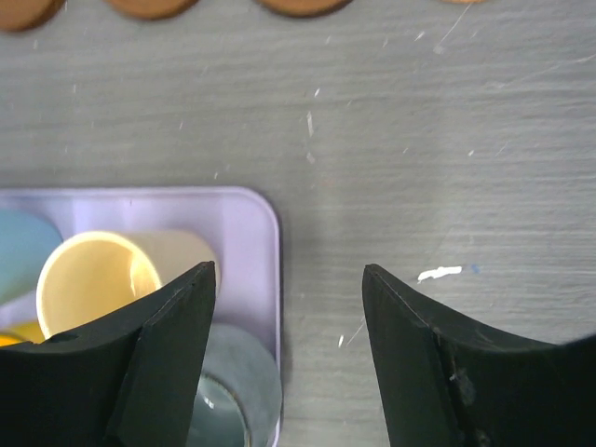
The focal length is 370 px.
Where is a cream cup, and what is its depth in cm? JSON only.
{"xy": [100, 270], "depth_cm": 25.3}
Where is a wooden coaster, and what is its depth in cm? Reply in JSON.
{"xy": [20, 14], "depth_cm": 30.3}
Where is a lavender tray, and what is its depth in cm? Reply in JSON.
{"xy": [235, 219], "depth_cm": 29.1}
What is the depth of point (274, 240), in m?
0.286
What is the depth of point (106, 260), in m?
0.254
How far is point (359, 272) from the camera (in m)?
0.281
